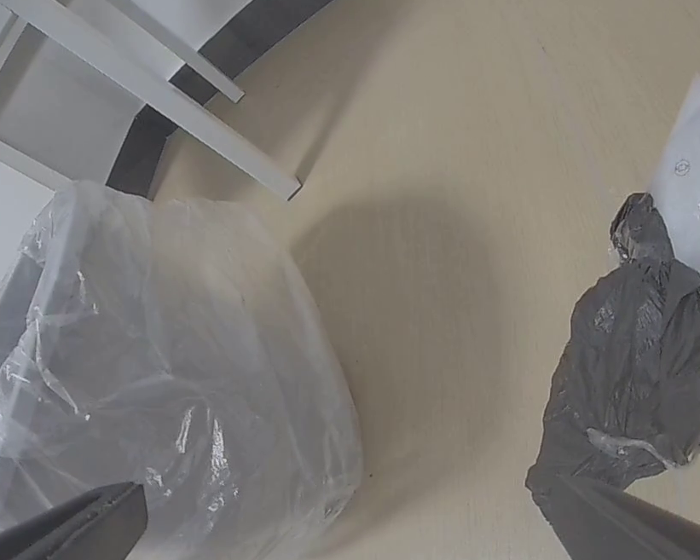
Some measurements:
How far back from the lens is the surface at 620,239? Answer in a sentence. The z-distance from the camera to the surface at 620,239 is 21.5 cm.
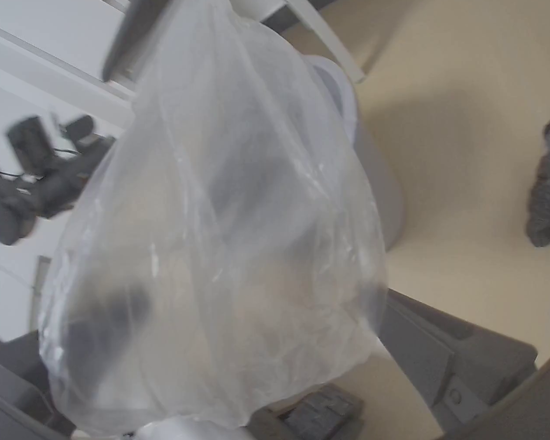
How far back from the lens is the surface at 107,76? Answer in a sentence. The z-distance from the camera to the surface at 107,76 is 30.1 cm.
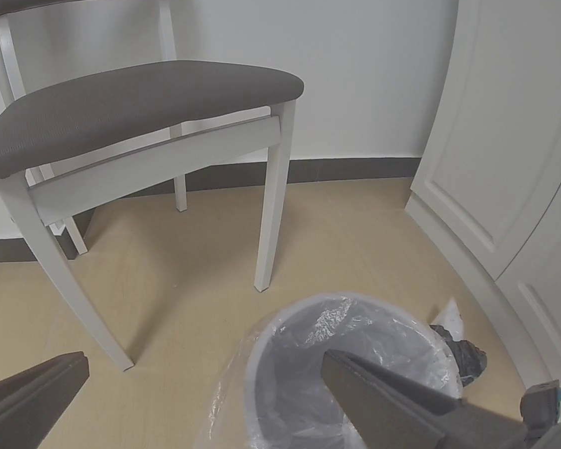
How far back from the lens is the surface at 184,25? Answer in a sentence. The z-distance from the camera to the surface at 184,25 is 53.9 cm.
